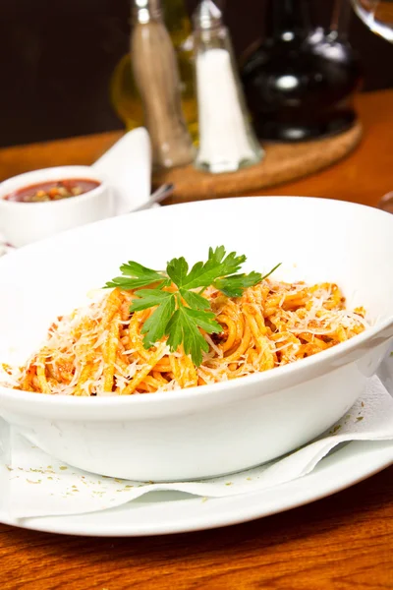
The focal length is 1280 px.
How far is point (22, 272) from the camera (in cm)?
70.3
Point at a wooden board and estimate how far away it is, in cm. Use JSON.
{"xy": [263, 171], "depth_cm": 98.2}
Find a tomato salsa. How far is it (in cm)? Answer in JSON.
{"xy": [53, 190], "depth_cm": 92.1}
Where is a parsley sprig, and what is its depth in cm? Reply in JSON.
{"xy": [184, 297], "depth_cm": 64.3}
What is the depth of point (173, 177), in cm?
99.7
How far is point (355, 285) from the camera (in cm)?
68.3
